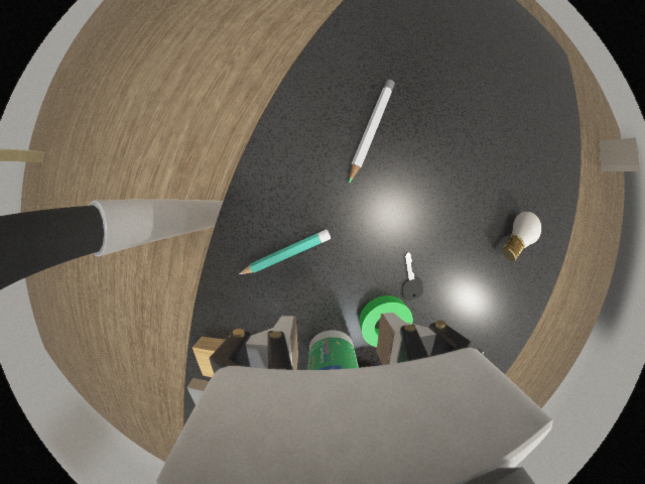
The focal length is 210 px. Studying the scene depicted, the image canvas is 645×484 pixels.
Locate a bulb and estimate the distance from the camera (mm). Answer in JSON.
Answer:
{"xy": [522, 235], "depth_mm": 193}

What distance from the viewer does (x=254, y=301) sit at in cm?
23.5

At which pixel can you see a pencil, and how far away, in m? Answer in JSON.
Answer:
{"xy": [287, 252], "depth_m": 0.216}

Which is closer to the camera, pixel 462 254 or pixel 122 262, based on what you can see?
pixel 462 254

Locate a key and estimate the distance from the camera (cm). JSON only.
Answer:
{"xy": [411, 282], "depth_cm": 23.1}

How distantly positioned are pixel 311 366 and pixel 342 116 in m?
0.263

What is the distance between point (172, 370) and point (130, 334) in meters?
0.395

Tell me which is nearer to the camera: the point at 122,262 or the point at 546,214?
the point at 546,214

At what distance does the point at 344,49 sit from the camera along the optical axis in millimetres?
186

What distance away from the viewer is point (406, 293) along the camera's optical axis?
0.764ft

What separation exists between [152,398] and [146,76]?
7.887ft

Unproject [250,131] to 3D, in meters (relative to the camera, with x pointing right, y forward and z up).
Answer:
(-0.302, 0.781, 0.462)

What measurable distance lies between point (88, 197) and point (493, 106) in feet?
6.325

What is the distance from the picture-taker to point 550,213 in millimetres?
221

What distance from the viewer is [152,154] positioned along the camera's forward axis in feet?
2.551

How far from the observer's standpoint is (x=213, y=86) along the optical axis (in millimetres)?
733

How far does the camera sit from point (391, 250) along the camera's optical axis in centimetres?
22.7

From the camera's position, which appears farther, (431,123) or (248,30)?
(248,30)

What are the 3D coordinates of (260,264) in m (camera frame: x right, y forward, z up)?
(-0.065, 0.218, -0.024)

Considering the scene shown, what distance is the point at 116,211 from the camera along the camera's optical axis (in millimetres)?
222
